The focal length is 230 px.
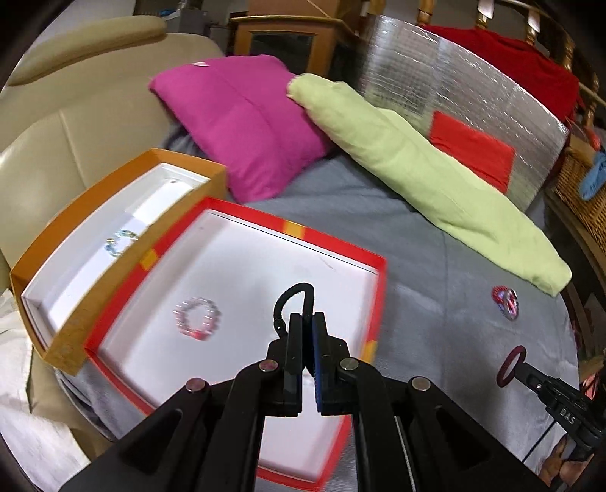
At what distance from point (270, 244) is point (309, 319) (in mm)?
192

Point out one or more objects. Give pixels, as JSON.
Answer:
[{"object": "pink bead bracelet", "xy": [197, 318]}]

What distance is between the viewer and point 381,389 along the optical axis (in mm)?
65

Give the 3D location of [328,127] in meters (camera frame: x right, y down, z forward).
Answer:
(0.048, -0.251, 0.388)

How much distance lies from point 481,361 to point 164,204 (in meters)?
0.533

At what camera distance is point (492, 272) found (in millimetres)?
378

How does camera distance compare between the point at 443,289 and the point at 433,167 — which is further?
the point at 433,167

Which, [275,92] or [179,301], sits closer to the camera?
[179,301]

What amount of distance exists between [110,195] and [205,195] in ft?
0.637

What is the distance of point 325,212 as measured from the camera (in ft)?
1.231

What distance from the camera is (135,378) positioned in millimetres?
167

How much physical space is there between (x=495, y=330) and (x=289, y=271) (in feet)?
1.153

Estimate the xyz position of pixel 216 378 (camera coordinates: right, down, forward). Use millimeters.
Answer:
(-81, 110, 186)

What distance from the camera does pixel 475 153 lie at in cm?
66.9

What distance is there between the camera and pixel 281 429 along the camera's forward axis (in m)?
0.165

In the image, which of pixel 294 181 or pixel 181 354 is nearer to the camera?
pixel 181 354

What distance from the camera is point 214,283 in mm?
251

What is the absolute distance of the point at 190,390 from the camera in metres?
0.064
